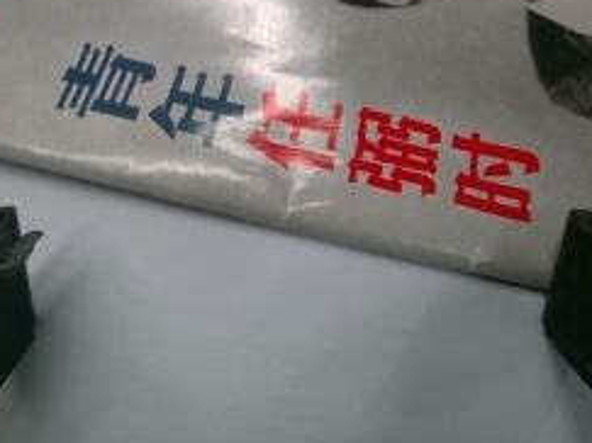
Prompt: How far from the camera would you say the spot at pixel (232, 371) is? Reply in plain English.
Response: 9.0 cm from the camera.

Prompt: What's the z-distance of the spot at pixel (269, 361) from the camera? Reply in plain English.
Response: Around 9.1 cm.

Prompt: Farther one, the spot at pixel (376, 147) or the spot at pixel (42, 376)? Reply in plain English.
Response: Probably the spot at pixel (376, 147).

Prompt: Range to the spot at pixel (432, 300)? Reply in plain English.
Response: About 9.8 cm.

Prompt: Tell me how far into the scene the spot at pixel (298, 427) sits, measured from the camera. Reply in plain English.
Response: Close to 8.7 cm.

Prompt: Find the real distance, not the image one, between the spot at pixel (269, 361) and the spot at pixel (232, 371). Reply in plain English.
Response: About 0.7 cm.

Prompt: Estimate the distance from the camera to the spot at pixel (383, 334). Reply in plain English.
Response: 9.5 cm, roughly.

Prompt: What's the distance between the spot at pixel (298, 427) and the spot at pixel (432, 300)? Reply in plain English.
Response: Roughly 3.3 cm.

